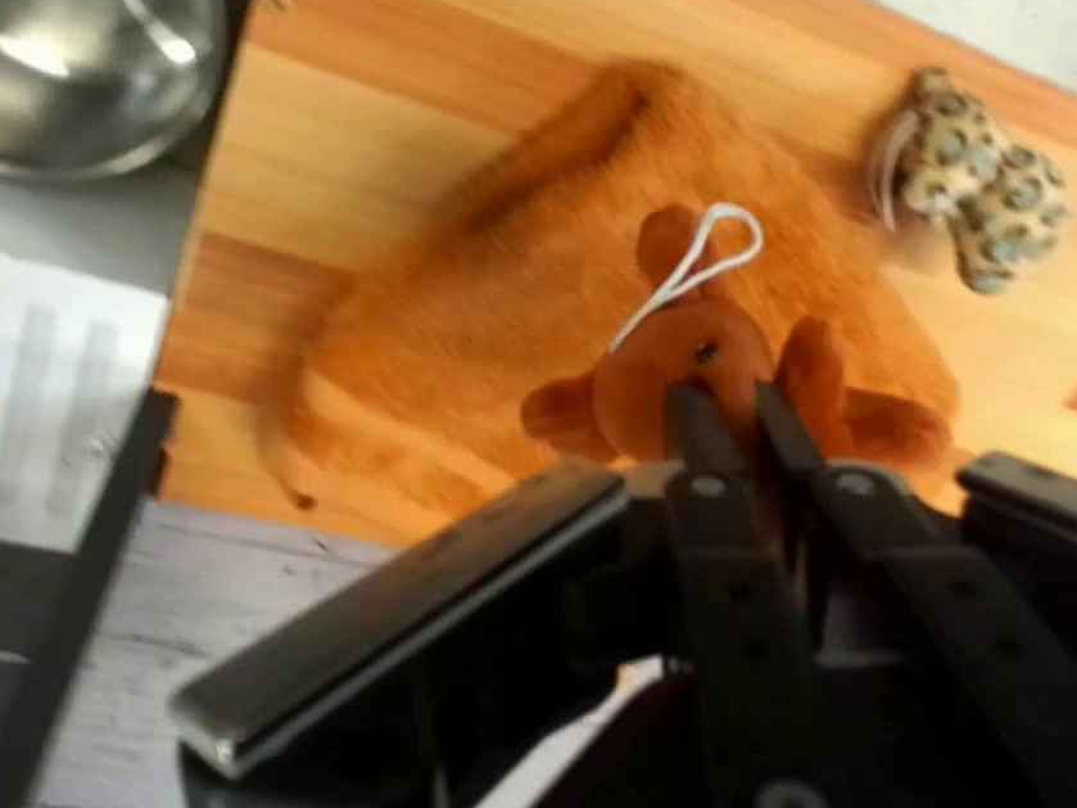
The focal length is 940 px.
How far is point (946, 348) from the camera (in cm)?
36.0
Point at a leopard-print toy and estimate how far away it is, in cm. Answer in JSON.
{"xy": [976, 183], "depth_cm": 29.3}
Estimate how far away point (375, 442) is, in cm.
30.9
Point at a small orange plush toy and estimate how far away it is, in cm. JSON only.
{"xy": [696, 343], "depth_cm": 17.6}
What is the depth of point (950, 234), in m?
0.333
